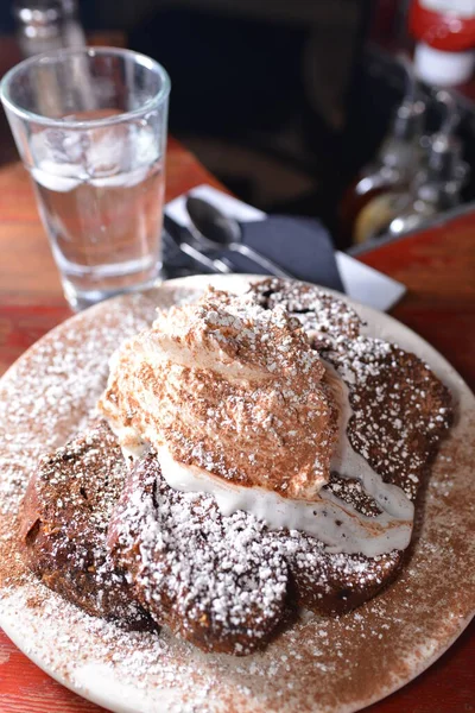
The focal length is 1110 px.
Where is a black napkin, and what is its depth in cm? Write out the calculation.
Position in the image: (278, 246)
Endpoints: (164, 251), (333, 251)
Apparent size = 333 − 164 = 169 px
Real size ≈ 12.0 cm
Distance = focal length × real size / apparent size = 1110 × 12.0 / 169 = 78.8 cm
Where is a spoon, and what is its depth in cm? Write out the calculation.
Position in the image: (225, 234)
Endpoints: (187, 206), (291, 276)
Apparent size = √((291 − 187)² + (276 − 206)²) = 125 px
Real size ≈ 9.2 cm
Distance = focal length × real size / apparent size = 1110 × 9.2 / 125 = 81.7 cm
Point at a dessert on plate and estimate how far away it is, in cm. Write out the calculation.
Position in the image: (241, 472)
Endpoints: (42, 579), (426, 365)
Apparent size = √((426 − 42)² + (579 − 365)²) = 440 px
Real size ≈ 23.6 cm
Distance = focal length × real size / apparent size = 1110 × 23.6 / 440 = 59.5 cm
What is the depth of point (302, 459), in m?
0.591
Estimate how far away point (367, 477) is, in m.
0.611
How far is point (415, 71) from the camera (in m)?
1.138
